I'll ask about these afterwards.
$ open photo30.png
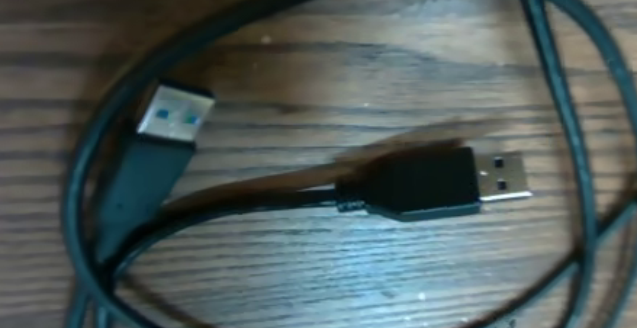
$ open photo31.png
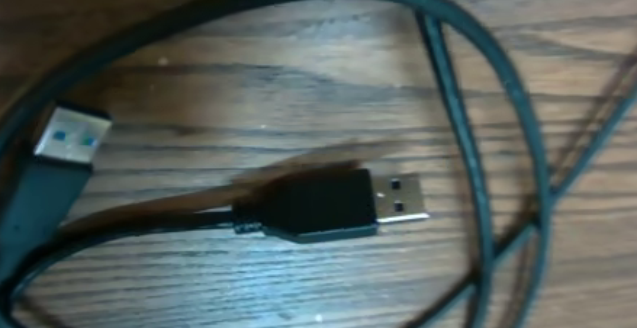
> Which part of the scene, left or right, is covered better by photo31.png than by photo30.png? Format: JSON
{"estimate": "right"}
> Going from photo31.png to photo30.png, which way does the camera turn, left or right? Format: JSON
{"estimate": "left"}
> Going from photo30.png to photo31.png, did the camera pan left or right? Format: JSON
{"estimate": "right"}
